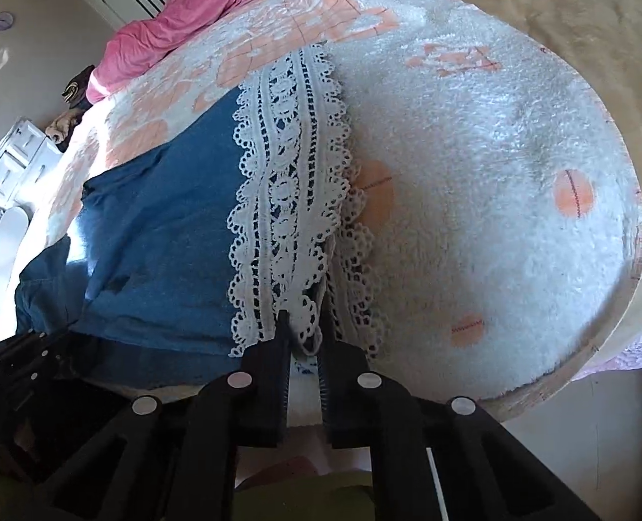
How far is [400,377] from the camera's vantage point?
0.125 meters

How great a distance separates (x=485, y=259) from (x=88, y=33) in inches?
143.39

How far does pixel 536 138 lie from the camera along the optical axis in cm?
11.4

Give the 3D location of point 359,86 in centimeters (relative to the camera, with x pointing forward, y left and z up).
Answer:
(18.5, -2.8, 11.8)

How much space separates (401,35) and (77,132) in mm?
1017

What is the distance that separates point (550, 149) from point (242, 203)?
0.162 meters

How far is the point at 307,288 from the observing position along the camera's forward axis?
4.65 inches

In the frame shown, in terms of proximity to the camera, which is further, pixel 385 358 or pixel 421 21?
pixel 421 21

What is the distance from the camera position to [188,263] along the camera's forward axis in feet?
0.560

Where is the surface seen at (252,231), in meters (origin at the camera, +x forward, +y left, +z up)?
(0.149, 0.034, 0.015)

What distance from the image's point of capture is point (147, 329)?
0.172 metres

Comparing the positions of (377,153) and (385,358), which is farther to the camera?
(377,153)

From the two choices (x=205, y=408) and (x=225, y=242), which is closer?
(x=205, y=408)

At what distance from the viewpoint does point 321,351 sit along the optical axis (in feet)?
0.313

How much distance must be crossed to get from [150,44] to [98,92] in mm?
344

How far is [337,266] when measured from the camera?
0.448ft

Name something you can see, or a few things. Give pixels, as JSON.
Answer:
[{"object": "lace hem", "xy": [286, 196]}]

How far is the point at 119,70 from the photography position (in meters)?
0.676
